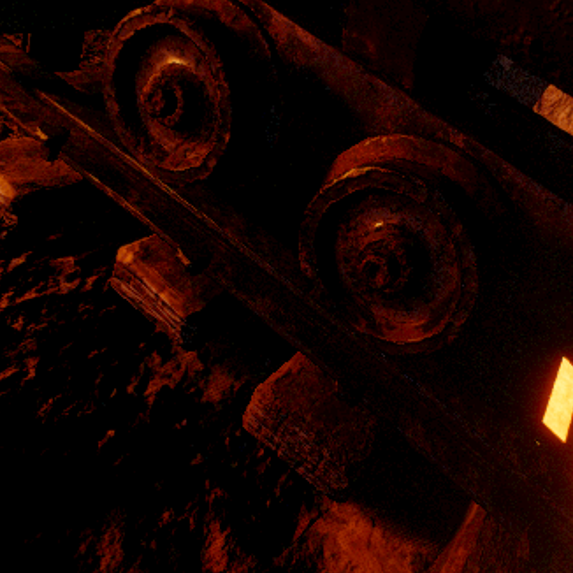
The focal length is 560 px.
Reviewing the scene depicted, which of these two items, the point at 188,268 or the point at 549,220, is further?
the point at 188,268

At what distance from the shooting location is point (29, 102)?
1.40 m

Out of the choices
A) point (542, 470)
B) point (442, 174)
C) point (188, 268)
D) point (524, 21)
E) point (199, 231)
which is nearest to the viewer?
point (524, 21)

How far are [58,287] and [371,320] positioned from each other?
618 mm

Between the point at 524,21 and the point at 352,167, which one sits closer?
the point at 524,21

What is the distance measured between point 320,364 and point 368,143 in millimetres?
427

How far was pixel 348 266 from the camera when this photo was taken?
3.52 ft

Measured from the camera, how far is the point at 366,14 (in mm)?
926

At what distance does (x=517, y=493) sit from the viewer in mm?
1009

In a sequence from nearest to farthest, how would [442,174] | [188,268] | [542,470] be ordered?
[442,174] < [542,470] < [188,268]

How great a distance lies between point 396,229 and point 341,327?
224 mm

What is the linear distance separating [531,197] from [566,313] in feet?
0.74

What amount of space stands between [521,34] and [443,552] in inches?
33.2

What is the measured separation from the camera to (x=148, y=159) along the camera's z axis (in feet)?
4.02

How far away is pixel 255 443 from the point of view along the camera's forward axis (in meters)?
1.13

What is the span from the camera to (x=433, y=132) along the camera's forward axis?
0.99 metres

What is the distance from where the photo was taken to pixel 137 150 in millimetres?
1233

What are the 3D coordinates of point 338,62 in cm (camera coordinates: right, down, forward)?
(10, -44, 105)

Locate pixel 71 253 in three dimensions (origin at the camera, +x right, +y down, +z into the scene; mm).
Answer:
(-432, -80, 1248)

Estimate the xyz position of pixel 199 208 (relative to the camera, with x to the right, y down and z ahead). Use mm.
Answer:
(-171, -170, 1190)

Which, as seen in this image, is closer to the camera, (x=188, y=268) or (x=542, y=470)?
(x=542, y=470)

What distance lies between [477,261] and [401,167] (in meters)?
0.20

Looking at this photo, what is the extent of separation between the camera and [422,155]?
3.09 ft
